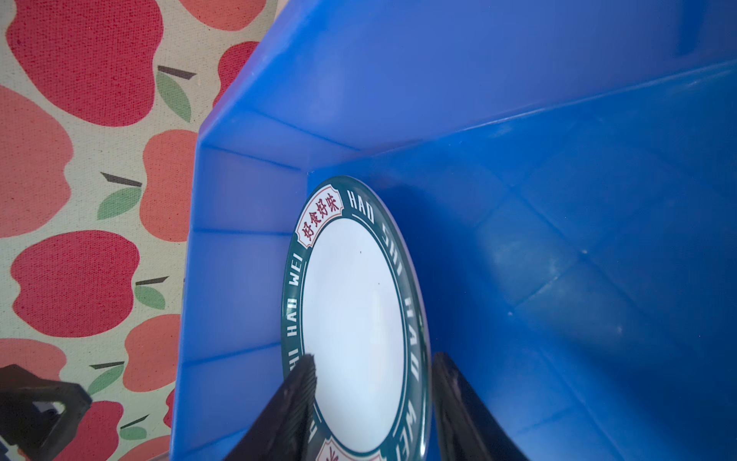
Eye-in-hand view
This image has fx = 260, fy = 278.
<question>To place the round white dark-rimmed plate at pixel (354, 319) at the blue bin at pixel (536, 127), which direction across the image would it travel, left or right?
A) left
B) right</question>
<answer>B) right</answer>
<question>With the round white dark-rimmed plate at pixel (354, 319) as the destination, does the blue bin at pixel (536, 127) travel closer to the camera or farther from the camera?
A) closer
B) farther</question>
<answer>B) farther</answer>
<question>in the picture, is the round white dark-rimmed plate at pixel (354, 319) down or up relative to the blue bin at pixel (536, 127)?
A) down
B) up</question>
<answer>A) down</answer>
